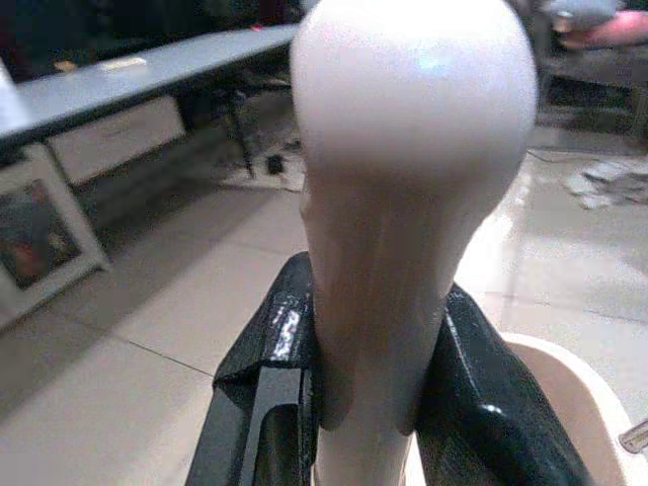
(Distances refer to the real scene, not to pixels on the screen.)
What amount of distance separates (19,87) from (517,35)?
1.23m

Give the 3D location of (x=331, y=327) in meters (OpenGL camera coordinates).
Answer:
(0.001, -0.013, -0.062)

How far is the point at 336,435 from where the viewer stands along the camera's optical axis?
0.247 feet

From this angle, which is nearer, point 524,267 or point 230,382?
point 230,382

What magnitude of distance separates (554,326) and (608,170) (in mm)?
673

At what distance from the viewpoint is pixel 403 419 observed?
7.1cm

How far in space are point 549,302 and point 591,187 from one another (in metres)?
0.56

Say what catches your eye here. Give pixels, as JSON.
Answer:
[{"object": "broom handle", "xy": [410, 152]}]

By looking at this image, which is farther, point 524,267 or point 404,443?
point 524,267

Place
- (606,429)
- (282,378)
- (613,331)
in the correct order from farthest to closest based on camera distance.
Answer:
(613,331)
(606,429)
(282,378)

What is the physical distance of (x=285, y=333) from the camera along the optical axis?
62 mm

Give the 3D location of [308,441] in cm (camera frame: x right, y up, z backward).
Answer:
(-0.3, -3.0, -6.1)

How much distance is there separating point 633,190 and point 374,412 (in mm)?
1522

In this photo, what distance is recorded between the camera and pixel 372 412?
2.69 inches

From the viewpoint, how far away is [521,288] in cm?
103.4

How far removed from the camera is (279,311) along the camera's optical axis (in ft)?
0.21

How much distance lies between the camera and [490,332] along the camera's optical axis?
2.61 inches

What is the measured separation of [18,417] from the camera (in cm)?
90.9
